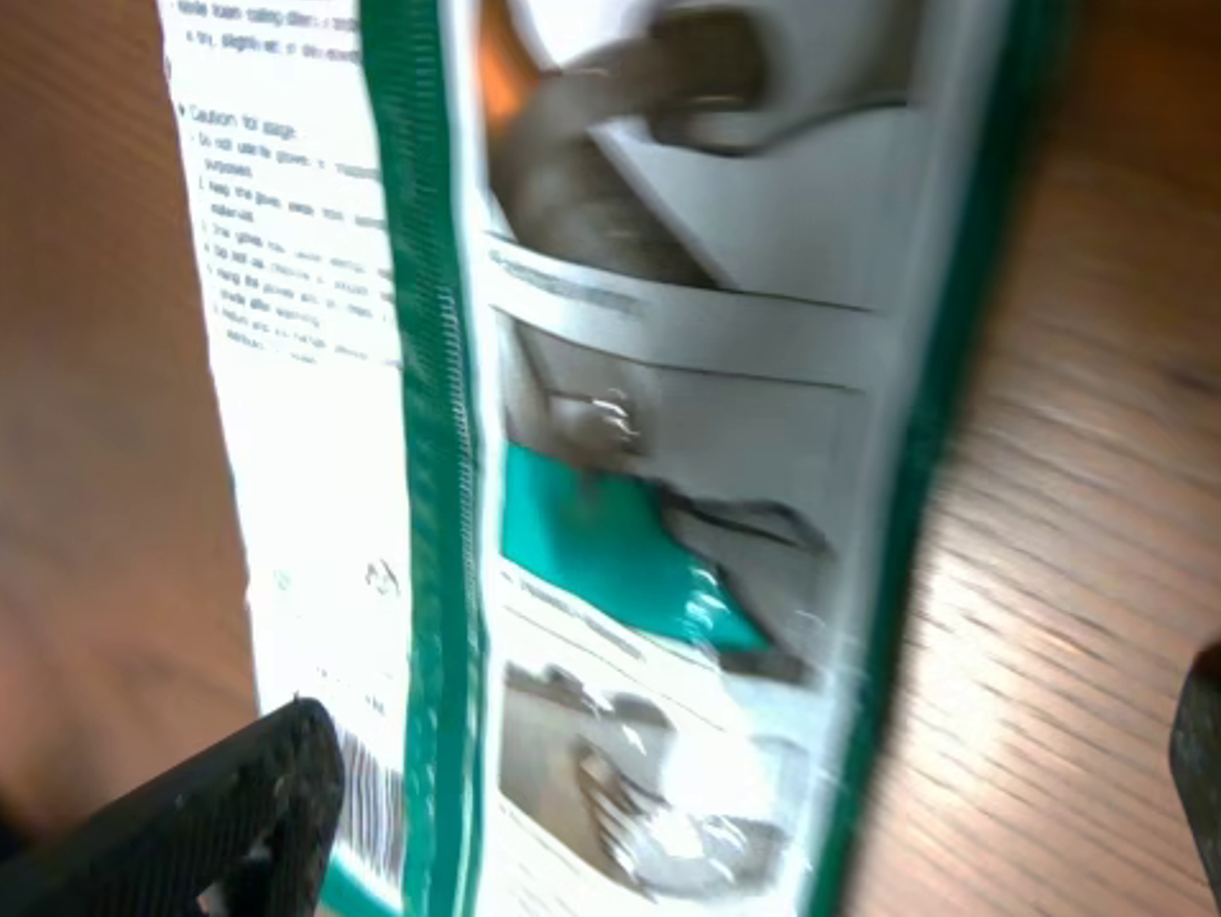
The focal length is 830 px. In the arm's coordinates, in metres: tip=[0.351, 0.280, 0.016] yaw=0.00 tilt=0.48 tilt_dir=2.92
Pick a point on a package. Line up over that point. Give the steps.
Package: pixel (616, 598)
Going straight down, the gripper lands at: (793, 681)
Gap right in the image ~ -0.025 m
Gap up in the image ~ 0.007 m
Image right, in the arm's axes = (cos(yaw), sin(yaw)) = (cos(0.00), sin(0.00)) = (1.000, 0.000)
Image up, in the arm's axes = (-sin(yaw), cos(yaw)) = (0.000, 1.000)
Move = gap right * image right + gap up * image up = -0.025 * (1.000, 0.000) + 0.007 * (0.000, 1.000) = (-0.025, 0.007) m
Target = tip + move = (0.351, 0.280) + (-0.025, 0.007) = (0.326, 0.287) m
Distance to move = sqrt((-0.025)**2 + 0.007**2) = 0.026 m
Lined up before moving (within 0.02 m)? 0.026 >= 0.02, so no
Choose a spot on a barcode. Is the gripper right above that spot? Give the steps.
Barcode: pixel (371, 816)
Going straight down, the gripper lands at: (793, 681)
Gap right in the image ~ -0.093 m
Gap up in the image ~ -0.062 m
Image right, in the arm's axes = (cos(yaw), sin(yaw)) = (cos(0.00), sin(0.00)) = (1.000, 0.000)
Image up, in the arm's axes = (-sin(yaw), cos(yaw)) = (0.000, 1.000)
Move = gap right * image right + gap up * image up = -0.093 * (1.000, 0.000) + (-0.062) * (0.000, 1.000) = (-0.093, -0.062) m
Target = tip + move = (0.351, 0.280) + (-0.093, -0.062) = (0.258, 0.218) m
Distance to move = sqrt((-0.093)**2 + (-0.062)**2) = 0.112 m
Lined up (within 0.02 m)? 0.112 >= 0.02, so no
